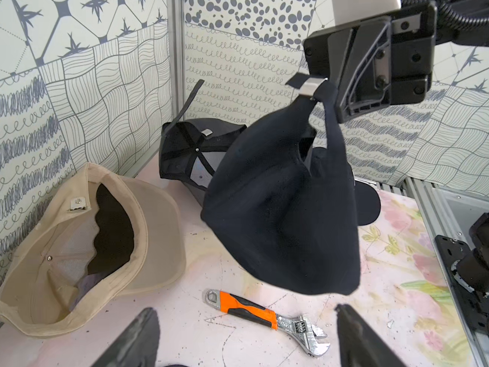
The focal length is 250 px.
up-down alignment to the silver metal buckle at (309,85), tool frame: Up: 0.063 m.
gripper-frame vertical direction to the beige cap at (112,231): Down.
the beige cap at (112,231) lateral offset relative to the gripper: Left: 0.236 m.
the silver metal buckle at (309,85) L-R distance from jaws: Right: 0.046 m.
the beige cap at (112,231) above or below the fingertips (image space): Above.
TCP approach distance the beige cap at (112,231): 0.291 m.
